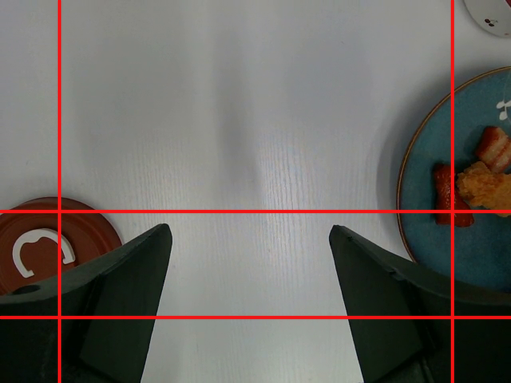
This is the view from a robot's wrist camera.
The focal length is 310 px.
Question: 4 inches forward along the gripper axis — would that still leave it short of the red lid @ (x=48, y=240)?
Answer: no

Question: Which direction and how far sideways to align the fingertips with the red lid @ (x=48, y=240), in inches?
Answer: left 6.9 inches

